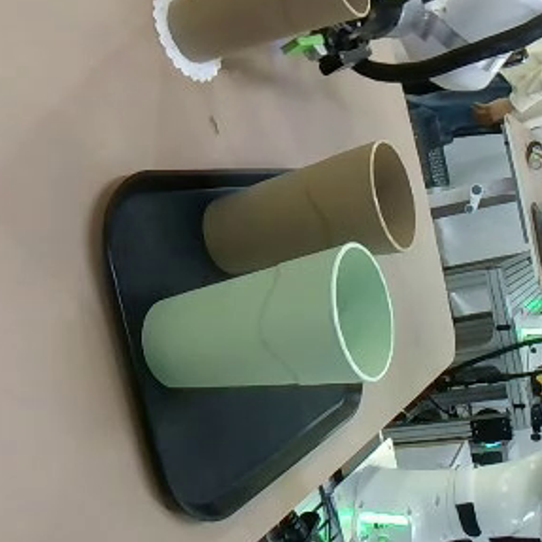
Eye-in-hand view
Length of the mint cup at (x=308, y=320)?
Physically, the mint cup at (x=308, y=320) is about 16.9cm in length.
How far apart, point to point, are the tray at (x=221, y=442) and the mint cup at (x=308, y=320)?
The distance of the tray at (x=221, y=442) from the mint cup at (x=308, y=320) is about 17.7cm.
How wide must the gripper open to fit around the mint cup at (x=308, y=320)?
The mint cup at (x=308, y=320) is approximately 7.1cm in width.
